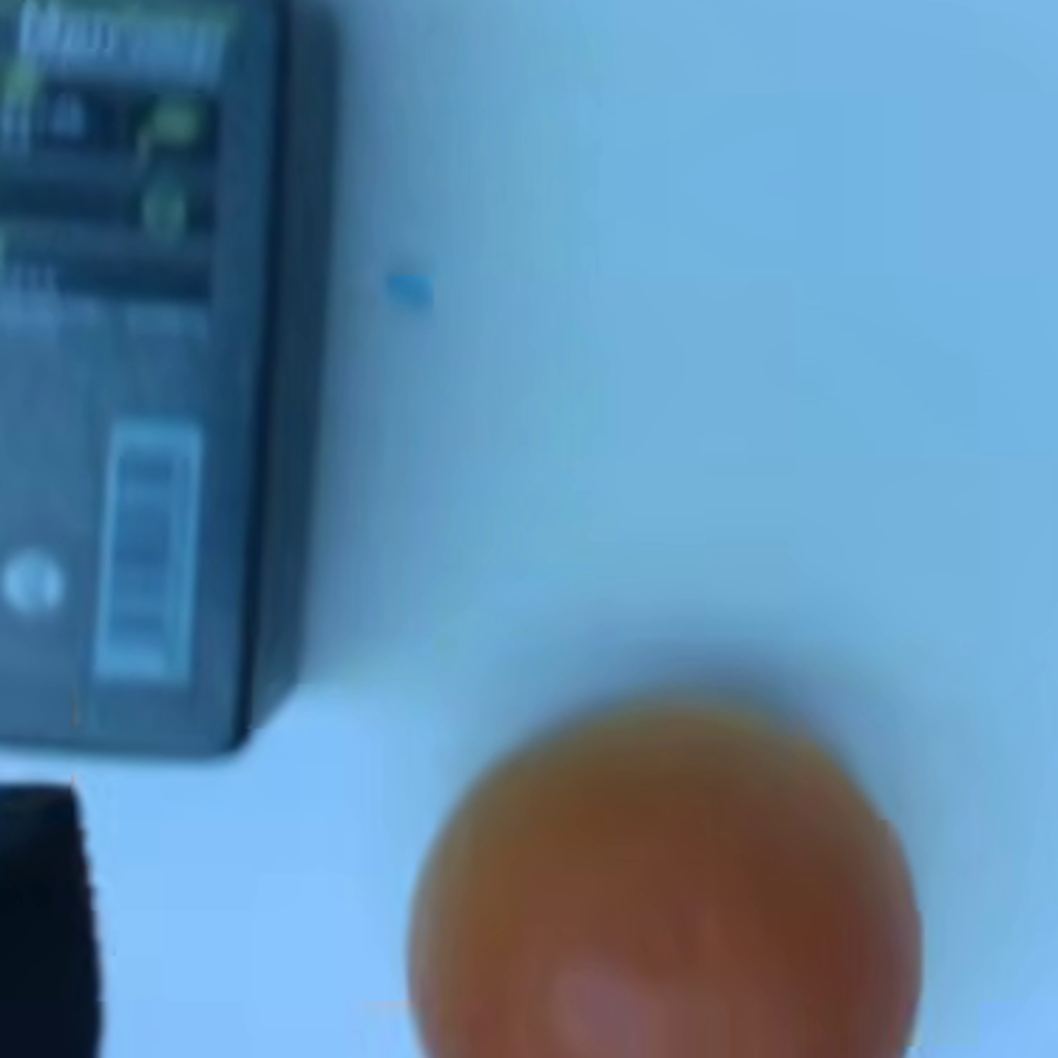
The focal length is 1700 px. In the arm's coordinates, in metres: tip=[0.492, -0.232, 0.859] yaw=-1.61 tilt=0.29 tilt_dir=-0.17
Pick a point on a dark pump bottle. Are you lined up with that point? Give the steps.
Dark pump bottle: pixel (26, 409)
Where the gripper would land: (609, 548)
Error right in the picture ≈ -0.072 m
Error up in the picture ≈ 0.024 m
Picture right, in the arm's axes = (cos(yaw), sin(yaw)) = (cos(-1.61), sin(-1.61)) = (-0.039, -0.999)
Picture up, in the arm's axes = (-sin(yaw), cos(yaw)) = (0.999, -0.039)
Move = error right × picture right + error up × picture up = -0.072 × (-0.039, -0.999) + 0.024 × (0.999, -0.039) = (0.027, 0.071) m
Target = tip + move = (0.492, -0.232) + (0.027, 0.071) = (0.519, -0.161) m
Length of the move = √(0.027² + 0.071²) = 0.076 m
Lined up (within 0.02 m)? 0.076 ≥ 0.02, so no
